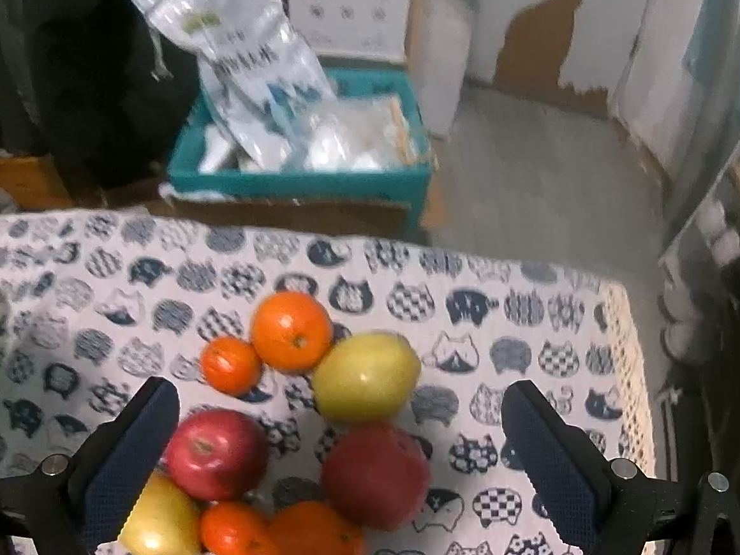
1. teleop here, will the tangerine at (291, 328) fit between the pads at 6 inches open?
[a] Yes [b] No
[a]
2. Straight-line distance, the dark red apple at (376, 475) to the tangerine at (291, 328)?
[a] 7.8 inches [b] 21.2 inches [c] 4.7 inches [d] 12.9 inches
[c]
